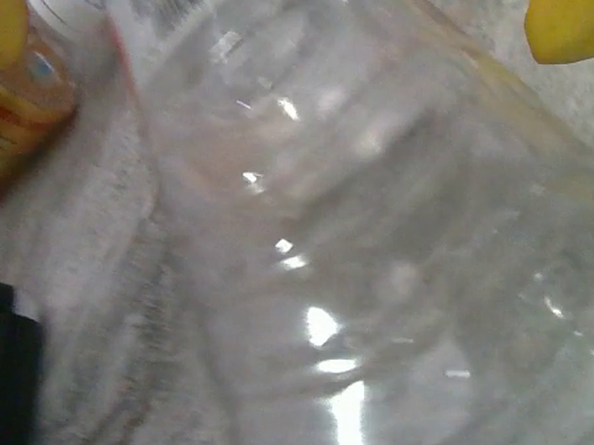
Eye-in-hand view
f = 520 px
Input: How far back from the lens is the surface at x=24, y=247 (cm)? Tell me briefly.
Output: It's about 22.8 centimeters away.
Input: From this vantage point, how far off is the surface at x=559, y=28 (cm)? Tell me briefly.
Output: That's 8.5 centimeters.
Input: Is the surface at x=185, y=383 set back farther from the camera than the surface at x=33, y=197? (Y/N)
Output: N.
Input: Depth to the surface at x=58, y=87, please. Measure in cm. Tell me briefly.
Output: I'd estimate 23.8 centimeters.
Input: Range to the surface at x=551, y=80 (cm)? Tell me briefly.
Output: Somewhere near 12.0 centimeters.
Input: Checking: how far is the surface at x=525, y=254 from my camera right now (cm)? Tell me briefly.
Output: Around 10.8 centimeters.
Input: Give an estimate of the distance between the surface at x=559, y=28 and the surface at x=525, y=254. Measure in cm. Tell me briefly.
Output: That's roughly 4.5 centimeters.
